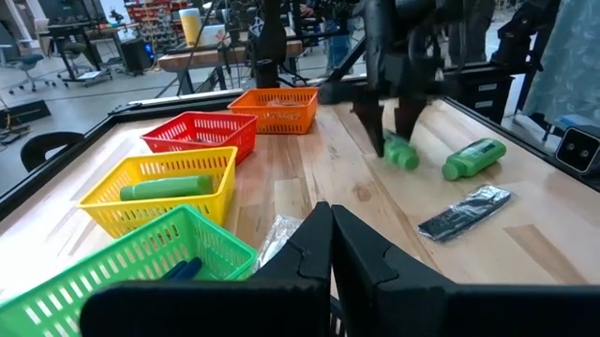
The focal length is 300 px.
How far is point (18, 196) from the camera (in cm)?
52.3
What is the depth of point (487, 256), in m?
0.305
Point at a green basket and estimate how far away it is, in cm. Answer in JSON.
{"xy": [180, 237], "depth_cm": 32.9}
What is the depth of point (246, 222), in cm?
40.7
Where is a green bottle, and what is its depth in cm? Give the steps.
Location: (480, 154)
Endpoints: (466, 147), (479, 171)
Apparent size = √((479 − 466)² + (171 − 147)²) = 27 px
Real size ≈ 3.9 cm
Distance from the camera = focal length × real size ÷ apparent size = 300 × 3.9 ÷ 27 = 43.3 cm
